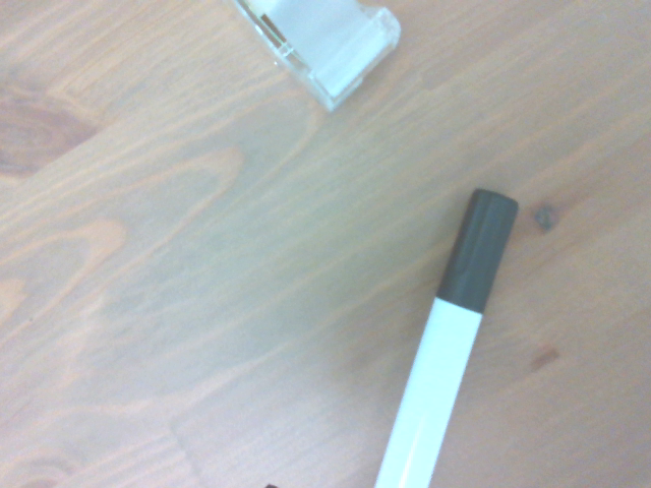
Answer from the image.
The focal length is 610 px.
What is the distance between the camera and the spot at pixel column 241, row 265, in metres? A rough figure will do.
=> 0.20 metres
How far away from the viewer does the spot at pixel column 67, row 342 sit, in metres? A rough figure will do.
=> 0.21 metres
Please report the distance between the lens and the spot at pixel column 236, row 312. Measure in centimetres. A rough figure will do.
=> 20 centimetres
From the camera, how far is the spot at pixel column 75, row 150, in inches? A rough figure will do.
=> 8 inches
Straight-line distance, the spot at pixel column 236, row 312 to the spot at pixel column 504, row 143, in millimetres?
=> 103 millimetres
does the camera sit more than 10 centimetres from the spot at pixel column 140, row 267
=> Yep
